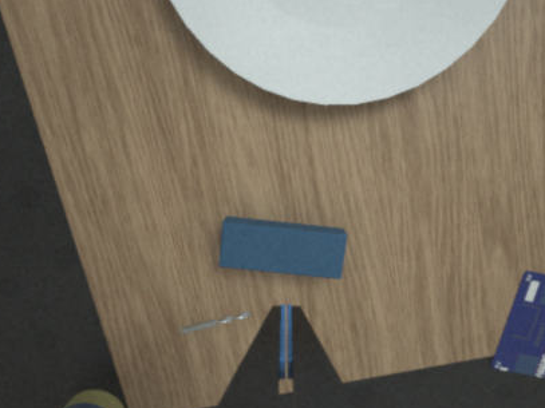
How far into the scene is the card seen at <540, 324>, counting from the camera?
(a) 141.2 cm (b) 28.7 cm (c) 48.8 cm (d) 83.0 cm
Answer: b
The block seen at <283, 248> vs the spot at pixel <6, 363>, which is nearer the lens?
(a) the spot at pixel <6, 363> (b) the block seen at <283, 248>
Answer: b
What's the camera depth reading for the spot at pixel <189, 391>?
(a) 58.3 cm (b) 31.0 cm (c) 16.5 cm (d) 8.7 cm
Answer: b
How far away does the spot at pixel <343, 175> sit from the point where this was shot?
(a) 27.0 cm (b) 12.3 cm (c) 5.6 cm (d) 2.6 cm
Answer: a
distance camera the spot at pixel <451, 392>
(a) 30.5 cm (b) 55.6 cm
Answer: a
